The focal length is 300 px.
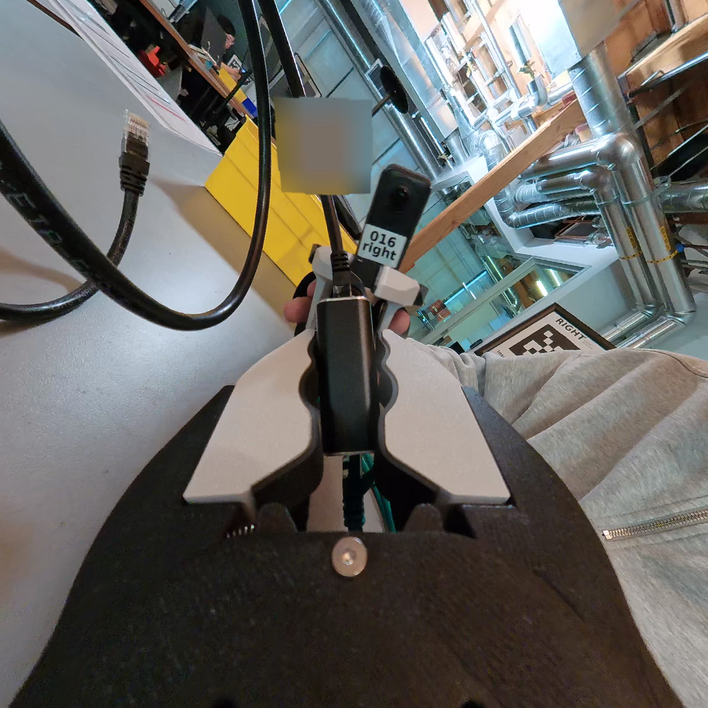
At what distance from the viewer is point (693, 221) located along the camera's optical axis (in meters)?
2.313

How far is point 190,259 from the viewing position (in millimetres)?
249

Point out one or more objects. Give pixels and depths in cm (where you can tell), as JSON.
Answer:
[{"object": "framed marker board", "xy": [544, 340], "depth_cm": 91.3}, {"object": "small black switch", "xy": [347, 383], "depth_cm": 10.6}, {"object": "black ethernet cord", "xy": [260, 191]}, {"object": "green ethernet cord", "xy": [352, 494]}, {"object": "grey table", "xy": [95, 383], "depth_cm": 12.2}, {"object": "loose black plug", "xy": [134, 149], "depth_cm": 15.2}]

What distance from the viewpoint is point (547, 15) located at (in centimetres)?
189.8

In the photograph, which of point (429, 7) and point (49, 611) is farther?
point (429, 7)

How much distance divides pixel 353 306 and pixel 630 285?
11.771ft

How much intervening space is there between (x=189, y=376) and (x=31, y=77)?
27.9cm

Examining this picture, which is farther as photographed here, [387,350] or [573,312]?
[573,312]

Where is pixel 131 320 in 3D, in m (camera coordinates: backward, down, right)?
(-0.157, -0.018, -0.118)

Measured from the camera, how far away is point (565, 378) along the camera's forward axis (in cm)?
38.5

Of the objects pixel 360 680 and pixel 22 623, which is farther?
pixel 22 623

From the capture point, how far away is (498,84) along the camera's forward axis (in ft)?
12.295

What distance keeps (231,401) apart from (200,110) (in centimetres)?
399.5

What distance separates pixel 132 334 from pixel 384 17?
19.133ft

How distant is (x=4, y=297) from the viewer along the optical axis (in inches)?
4.52

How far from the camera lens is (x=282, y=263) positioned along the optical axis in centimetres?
43.5

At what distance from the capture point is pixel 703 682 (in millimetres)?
186

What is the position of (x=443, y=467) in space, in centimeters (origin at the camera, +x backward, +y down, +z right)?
(-6.9, 2.6, 2.1)
